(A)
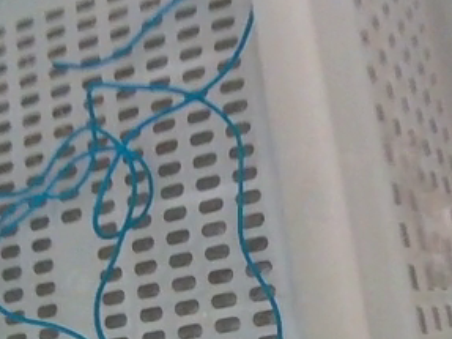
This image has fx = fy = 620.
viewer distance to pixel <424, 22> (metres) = 0.227
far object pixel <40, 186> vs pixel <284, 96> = pixel <40, 186>
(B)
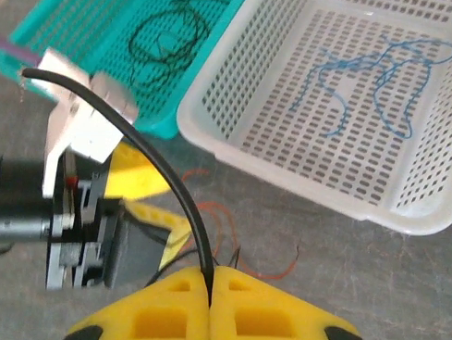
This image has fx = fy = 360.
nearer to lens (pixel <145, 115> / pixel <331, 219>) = pixel <331, 219>
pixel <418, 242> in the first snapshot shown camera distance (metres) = 0.146
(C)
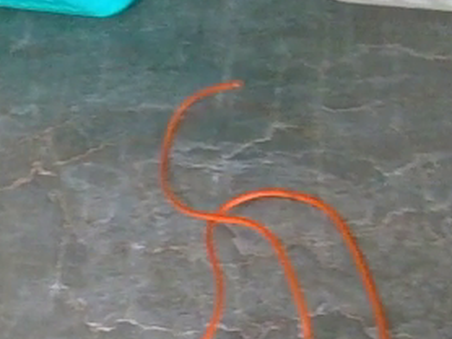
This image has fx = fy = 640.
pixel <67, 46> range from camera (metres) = 0.269
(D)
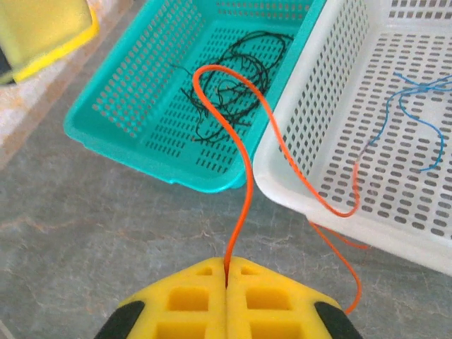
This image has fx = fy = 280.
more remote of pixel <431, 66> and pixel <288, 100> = pixel <431, 66>
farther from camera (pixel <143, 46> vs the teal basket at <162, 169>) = pixel <143, 46>
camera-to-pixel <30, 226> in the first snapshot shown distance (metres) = 0.280
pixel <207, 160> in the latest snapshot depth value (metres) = 0.382
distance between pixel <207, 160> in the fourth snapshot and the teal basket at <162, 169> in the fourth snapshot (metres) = 0.116
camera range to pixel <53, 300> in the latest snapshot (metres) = 0.372
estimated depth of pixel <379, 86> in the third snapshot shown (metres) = 0.194
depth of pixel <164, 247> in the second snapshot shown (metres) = 0.239
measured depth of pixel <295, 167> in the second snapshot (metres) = 0.427
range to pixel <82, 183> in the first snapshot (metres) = 0.274
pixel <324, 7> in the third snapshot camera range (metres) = 0.211
